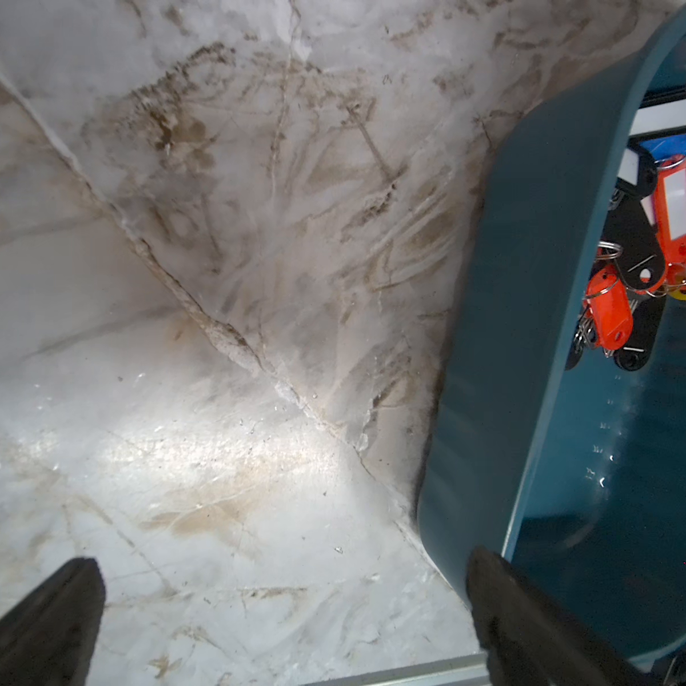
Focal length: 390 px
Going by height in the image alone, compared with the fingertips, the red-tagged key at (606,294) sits higher.
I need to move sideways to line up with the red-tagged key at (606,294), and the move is 16.5 cm to the right.
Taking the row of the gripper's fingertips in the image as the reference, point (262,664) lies below it.
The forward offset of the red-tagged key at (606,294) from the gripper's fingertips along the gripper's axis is 12.8 cm.
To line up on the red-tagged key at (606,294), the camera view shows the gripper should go up.
